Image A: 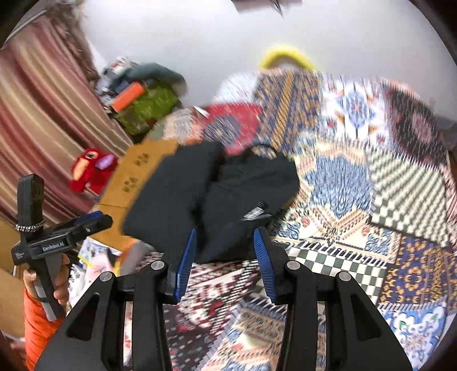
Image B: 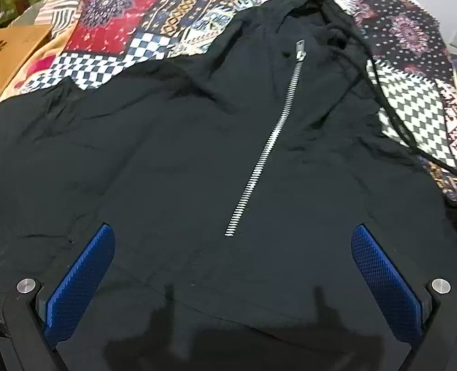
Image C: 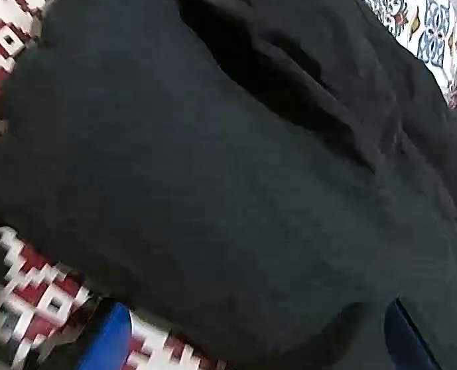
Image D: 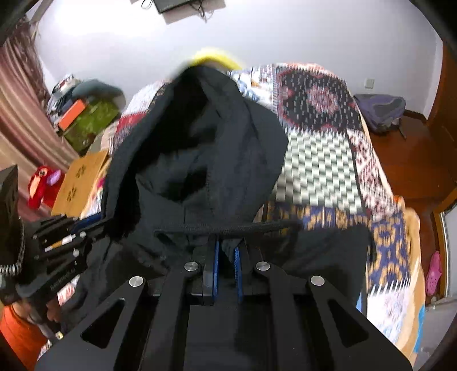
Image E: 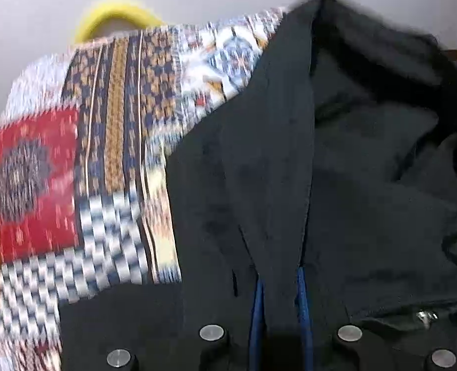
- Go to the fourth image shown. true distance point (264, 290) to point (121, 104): 177 cm
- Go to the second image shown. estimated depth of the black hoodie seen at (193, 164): 24 cm
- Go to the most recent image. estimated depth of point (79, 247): 28 cm
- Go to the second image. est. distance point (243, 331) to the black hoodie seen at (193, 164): 14 cm
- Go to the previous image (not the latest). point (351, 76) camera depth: 83 cm
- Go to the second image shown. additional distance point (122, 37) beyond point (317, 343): 20 cm
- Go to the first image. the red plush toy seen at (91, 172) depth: 79 cm
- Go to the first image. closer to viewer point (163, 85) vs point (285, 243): point (285, 243)
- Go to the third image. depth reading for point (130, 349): 10 cm
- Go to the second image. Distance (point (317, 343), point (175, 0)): 50 cm
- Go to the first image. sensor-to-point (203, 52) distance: 98 cm
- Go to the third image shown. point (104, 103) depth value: 10 cm
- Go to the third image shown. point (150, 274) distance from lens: 10 cm
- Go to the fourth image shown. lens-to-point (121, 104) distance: 130 cm
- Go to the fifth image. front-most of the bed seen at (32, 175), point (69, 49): the bed seen at (32, 175)
